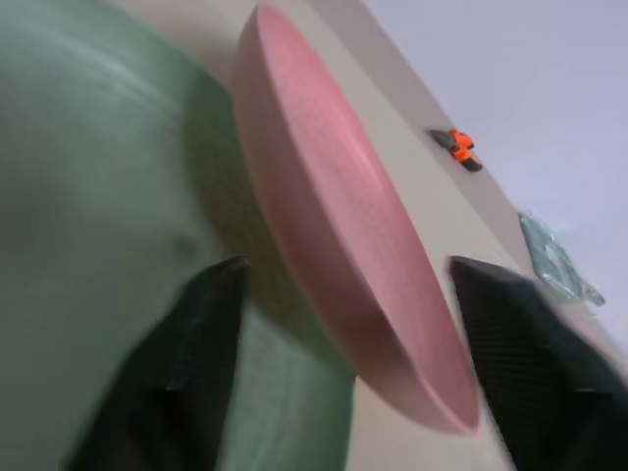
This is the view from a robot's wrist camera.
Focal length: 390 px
### I want to know how far the spot at (186, 350) is from the camera. Round it.
6 centimetres

### Depth-wise, the spot at (434, 124) or the spot at (514, 203): which comes first?
the spot at (434, 124)

### In this picture, how far from the camera is the spot at (76, 282)? Round it.
11 centimetres

### How far back from the lens is the spot at (465, 134)? Round it.
57 centimetres

### Please report the distance between the lens and the spot at (199, 361). Round it.
7 centimetres

